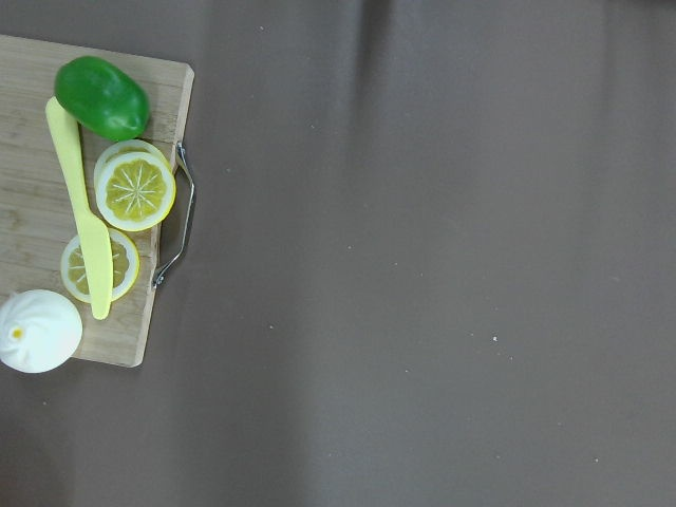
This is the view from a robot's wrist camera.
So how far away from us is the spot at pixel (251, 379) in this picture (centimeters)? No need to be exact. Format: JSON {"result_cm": 38}
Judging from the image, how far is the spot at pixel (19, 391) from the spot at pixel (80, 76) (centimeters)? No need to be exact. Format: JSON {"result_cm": 25}
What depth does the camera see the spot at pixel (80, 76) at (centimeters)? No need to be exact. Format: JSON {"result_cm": 33}
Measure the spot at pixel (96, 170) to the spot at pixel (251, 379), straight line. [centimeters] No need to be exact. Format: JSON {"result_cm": 20}
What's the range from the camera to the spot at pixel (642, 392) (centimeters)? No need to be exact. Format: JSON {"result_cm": 38}
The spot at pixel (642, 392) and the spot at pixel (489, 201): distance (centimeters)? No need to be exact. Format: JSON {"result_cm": 19}
